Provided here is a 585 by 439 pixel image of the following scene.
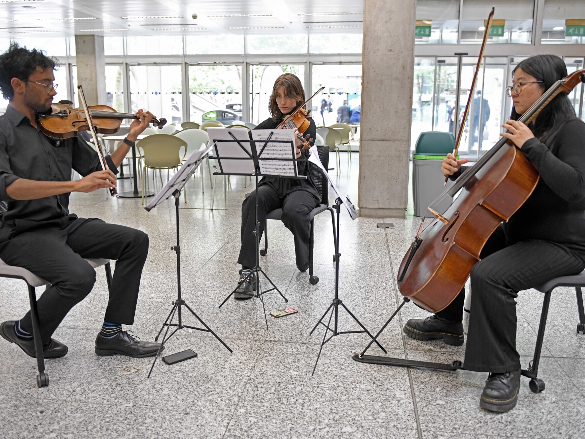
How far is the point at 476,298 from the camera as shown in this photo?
1.93 m

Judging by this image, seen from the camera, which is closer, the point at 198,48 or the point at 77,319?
the point at 77,319

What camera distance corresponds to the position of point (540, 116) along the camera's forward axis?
2.01 m

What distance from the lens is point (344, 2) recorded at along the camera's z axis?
8863 millimetres

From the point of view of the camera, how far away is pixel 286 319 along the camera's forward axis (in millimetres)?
2699

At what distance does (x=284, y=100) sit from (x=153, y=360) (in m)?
1.80

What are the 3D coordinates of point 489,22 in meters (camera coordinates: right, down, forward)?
(0.79, -0.79, 2.05)

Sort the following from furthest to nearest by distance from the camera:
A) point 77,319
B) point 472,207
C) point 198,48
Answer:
point 198,48
point 77,319
point 472,207

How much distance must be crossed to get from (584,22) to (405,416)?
31.8ft

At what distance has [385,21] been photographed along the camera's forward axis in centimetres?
476

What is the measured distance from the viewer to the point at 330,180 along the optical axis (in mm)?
2216

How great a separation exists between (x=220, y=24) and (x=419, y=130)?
496cm

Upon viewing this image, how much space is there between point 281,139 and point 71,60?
1365 centimetres

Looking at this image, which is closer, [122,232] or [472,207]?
[472,207]

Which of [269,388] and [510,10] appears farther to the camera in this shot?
[510,10]

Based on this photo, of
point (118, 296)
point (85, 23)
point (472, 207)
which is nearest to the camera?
point (472, 207)

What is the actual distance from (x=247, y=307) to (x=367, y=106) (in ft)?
9.02

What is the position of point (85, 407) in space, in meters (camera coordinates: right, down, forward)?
(-0.76, 0.69, 1.88)

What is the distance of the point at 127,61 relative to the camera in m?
13.6

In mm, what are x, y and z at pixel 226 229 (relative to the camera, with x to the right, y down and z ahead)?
(-597, 92, 4650)

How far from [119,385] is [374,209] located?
11.4 ft

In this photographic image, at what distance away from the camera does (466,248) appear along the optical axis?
1907 millimetres

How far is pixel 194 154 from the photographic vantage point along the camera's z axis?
7.06ft
